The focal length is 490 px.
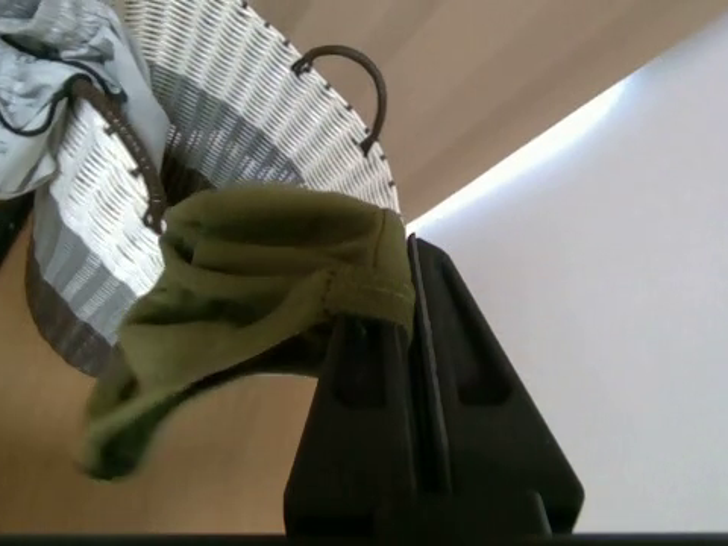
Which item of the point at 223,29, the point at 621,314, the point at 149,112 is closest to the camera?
the point at 149,112

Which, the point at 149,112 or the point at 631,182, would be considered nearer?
the point at 149,112

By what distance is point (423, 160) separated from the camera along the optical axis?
3.481ft

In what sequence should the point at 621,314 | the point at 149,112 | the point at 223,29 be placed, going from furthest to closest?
the point at 621,314 > the point at 223,29 > the point at 149,112

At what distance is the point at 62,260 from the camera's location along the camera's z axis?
530 mm

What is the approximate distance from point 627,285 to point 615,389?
0.165m

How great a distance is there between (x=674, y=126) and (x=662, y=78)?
8.2 cm

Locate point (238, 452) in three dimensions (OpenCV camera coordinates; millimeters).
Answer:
(-204, 294, 805)

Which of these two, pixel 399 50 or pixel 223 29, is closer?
pixel 223 29

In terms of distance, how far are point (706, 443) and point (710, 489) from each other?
0.060 m

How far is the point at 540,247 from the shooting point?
2.940 ft

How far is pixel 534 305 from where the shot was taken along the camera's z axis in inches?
34.68

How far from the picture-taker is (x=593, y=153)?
84.9cm

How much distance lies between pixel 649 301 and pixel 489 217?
1.095 feet

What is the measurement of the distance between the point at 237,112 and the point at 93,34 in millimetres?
334

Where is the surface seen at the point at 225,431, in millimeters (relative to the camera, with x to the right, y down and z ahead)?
(-225, 257, 800)

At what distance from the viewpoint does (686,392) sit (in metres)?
0.712

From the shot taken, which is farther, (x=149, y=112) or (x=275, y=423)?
(x=275, y=423)

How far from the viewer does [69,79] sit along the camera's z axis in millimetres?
369

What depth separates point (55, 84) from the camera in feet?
1.231

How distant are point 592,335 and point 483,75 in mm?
496

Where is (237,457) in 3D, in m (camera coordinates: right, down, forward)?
(-0.206, 0.300, 0.801)

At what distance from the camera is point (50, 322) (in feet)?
2.113
